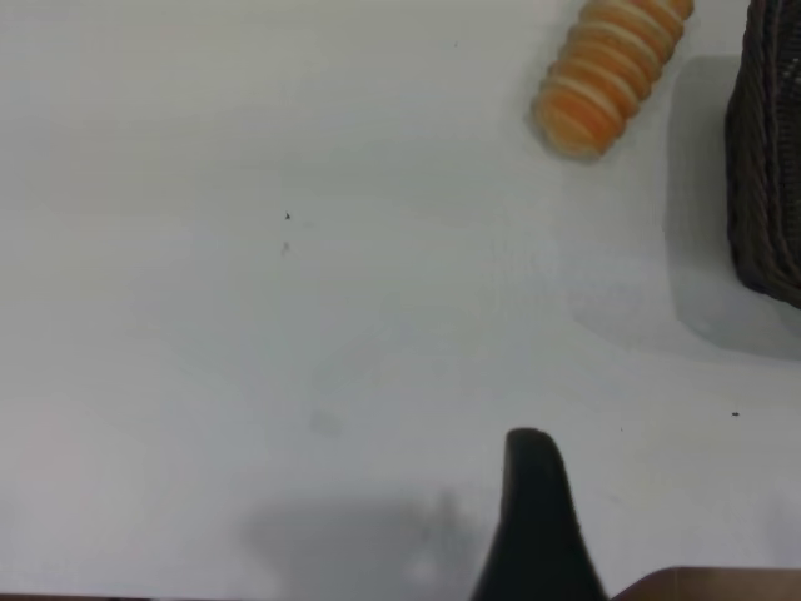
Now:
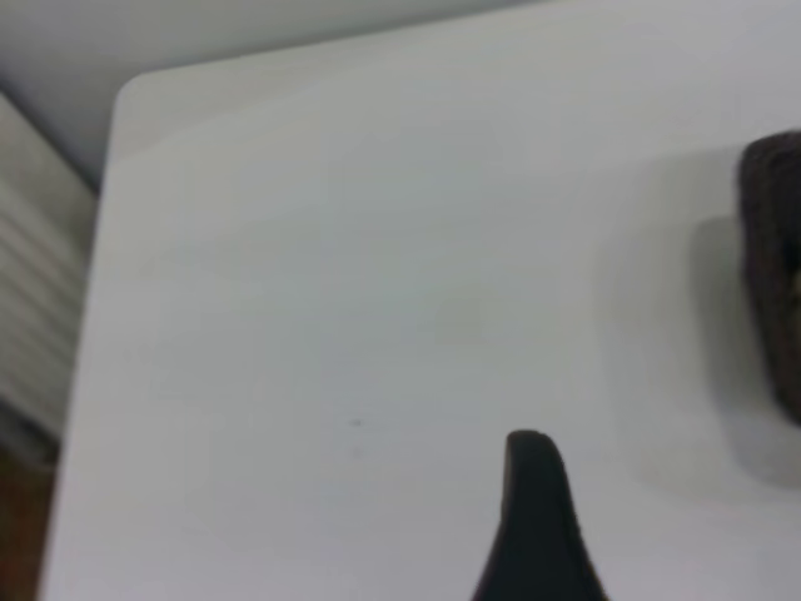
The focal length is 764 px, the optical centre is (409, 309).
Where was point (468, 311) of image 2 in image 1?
[429, 115]
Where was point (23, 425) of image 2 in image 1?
out of view
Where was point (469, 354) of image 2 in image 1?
[423, 164]
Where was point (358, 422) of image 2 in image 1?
[291, 219]
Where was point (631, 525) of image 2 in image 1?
[559, 363]
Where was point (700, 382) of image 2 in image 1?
[658, 229]
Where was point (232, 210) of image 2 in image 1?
out of view
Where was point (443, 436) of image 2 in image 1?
[381, 247]
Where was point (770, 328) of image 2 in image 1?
[748, 181]
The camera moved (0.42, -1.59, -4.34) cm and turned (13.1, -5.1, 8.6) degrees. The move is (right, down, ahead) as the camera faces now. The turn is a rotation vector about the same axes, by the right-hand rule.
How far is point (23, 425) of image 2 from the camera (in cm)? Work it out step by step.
Same point in image 1: out of view, so can't triangulate
Estimated depth ≈ 86.8 cm
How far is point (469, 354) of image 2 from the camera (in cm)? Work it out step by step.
Same point in image 1: (423, 164)
Lens distortion: small
With the camera's turn undone = (423, 164) rotated by (-13.1, 5.1, -8.6) degrees = (482, 334)
Disparity in y = 334 − 354 = -20 px
Pixels from centre = 334 − 309 = 25 px
Depth = (focal length × move down − pixels from centre × move ahead) / disparity = (764 × (-1.59) − 25 × (-4.34)) / (-20) = (-1214.76 − (-108.5)) / (-20) = -1106.26 / (-20) = 55.3 cm
